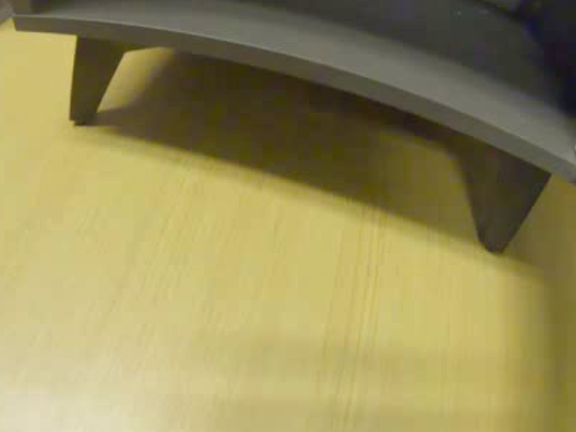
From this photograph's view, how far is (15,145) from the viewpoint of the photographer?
1.044 ft

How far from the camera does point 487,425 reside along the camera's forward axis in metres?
0.263

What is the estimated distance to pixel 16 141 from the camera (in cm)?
32.1

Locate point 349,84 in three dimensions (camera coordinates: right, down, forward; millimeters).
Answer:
(33, -79, 240)

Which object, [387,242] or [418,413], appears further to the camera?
[387,242]

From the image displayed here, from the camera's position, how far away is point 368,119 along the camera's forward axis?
1.389ft

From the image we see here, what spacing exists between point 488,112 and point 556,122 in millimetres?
60

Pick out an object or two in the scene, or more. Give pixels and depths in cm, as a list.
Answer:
- grey cabinet [309,49]: 24.5 cm
- wooden table [134,318]: 25.5 cm

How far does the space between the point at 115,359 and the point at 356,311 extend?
0.492 feet

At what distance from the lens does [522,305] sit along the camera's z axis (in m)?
0.334

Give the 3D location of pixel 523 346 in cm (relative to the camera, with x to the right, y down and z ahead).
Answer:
(17.7, 9.8, 31.1)

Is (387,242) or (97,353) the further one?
(387,242)

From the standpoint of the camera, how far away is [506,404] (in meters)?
0.276

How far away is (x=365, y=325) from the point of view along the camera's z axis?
0.944 feet

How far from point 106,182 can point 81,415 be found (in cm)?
17.8

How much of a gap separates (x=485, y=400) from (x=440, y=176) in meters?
0.211

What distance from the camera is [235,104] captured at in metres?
0.391

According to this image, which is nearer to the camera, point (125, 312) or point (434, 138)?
point (125, 312)
